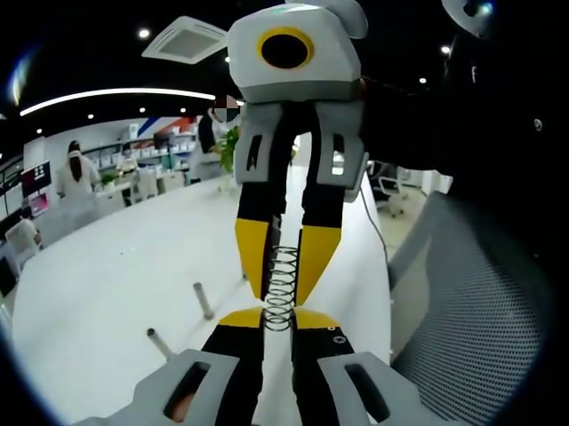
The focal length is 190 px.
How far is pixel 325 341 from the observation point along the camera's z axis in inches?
2.73

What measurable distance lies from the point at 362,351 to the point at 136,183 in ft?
9.774

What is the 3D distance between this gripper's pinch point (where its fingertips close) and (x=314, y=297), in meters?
0.153

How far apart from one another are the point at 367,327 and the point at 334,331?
0.161m

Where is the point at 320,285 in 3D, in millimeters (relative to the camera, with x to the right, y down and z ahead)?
(59, 102, 277)

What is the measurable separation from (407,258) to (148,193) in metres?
2.956

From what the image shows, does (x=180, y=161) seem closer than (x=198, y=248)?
No

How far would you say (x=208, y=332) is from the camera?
19.3 cm

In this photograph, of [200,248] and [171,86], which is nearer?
[200,248]

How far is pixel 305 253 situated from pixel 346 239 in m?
0.346

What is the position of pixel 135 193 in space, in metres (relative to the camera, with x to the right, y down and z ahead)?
(-2.111, -0.374, 2.080)

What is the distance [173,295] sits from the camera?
25.0cm

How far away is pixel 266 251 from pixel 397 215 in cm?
356.1

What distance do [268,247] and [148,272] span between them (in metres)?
0.343

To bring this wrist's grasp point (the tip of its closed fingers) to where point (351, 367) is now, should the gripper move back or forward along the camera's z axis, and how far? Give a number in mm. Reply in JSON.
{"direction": "back", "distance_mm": 67}

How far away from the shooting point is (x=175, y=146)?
11.636ft

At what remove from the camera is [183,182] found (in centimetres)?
291.9

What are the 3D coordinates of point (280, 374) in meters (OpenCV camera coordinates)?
(-0.002, 0.157, 0.144)

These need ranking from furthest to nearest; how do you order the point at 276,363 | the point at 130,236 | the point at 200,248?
the point at 130,236 → the point at 200,248 → the point at 276,363

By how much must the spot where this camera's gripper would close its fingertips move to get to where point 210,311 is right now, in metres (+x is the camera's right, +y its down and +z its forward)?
(-0.100, 0.063, 0.100)

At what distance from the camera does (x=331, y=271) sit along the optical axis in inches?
12.17

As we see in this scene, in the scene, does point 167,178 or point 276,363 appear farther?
point 167,178

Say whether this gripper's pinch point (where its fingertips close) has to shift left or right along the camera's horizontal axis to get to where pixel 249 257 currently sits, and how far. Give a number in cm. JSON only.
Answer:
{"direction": "left", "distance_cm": 2.2}

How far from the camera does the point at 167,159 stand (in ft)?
11.332

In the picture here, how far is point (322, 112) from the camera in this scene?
0.103 meters

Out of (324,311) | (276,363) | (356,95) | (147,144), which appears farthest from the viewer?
(147,144)

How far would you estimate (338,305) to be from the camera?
0.233 meters
